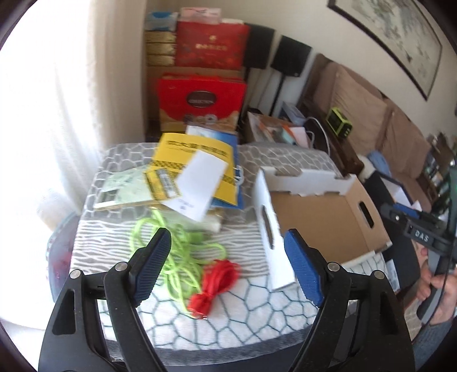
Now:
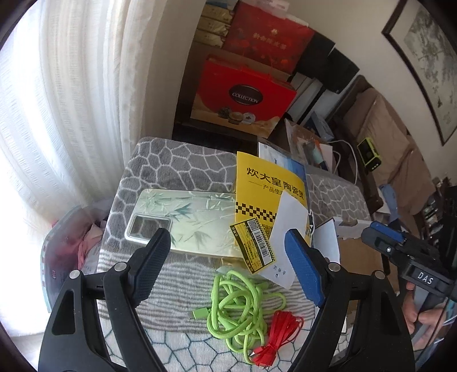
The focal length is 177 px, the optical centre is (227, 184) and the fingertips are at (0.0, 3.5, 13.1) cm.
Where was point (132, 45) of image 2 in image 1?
[89, 82]
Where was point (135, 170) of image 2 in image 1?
[104, 167]
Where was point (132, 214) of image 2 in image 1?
[100, 192]
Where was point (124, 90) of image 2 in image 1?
[90, 114]
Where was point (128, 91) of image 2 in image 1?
[93, 114]
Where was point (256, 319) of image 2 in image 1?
[189, 264]
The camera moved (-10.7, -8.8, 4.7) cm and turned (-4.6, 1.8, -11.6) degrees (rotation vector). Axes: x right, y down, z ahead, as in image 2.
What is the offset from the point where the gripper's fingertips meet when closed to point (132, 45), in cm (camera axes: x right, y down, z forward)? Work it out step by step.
Match in image 1: (89, 82)
Lens distortion: too large to triangulate
Depth by eye ~ 14.9 cm
Right of the camera ~ -12.0 cm
Down from the camera ~ -17.7 cm
Offset = (right, down, depth) - fingertips = (-12.0, -17.7, 14.9) - (0.0, 3.5, 13.1) = (-12.0, -21.2, 1.8) cm
Between the fingers? no
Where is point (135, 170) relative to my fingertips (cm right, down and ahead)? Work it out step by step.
Match in image 1: (104, 167)
Lens distortion: too large to triangulate
Depth by eye ~ 23.5 cm
Right of the camera ~ -13.5 cm
Down from the camera ~ -2.0 cm
Offset = (right, down, depth) - fingertips = (-13.5, -2.0, 23.5) - (0.0, 3.5, 13.1) = (-13.5, -5.5, 10.4) cm
Between the fingers? no
